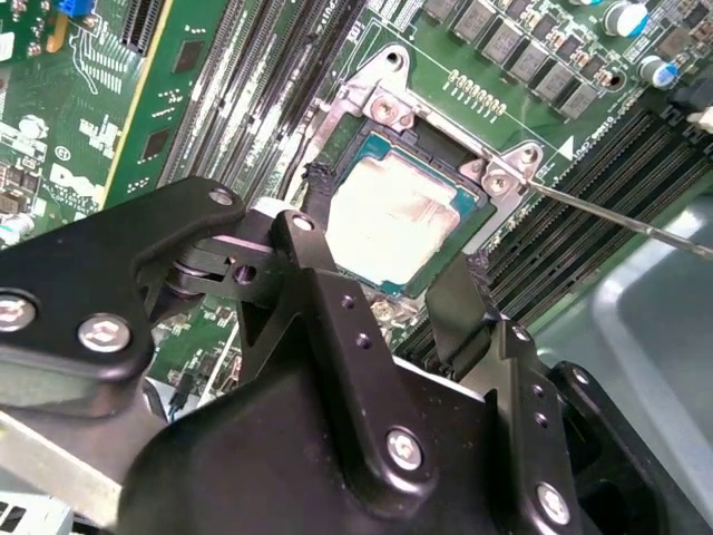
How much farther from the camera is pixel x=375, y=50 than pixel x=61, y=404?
7.6 cm.
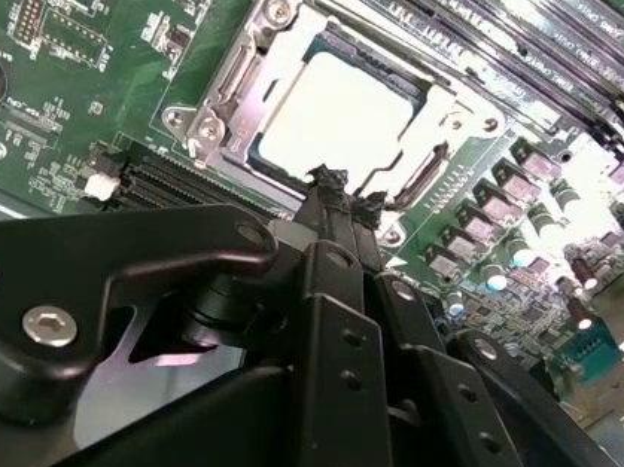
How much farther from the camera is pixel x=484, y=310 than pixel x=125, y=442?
19.1 cm.
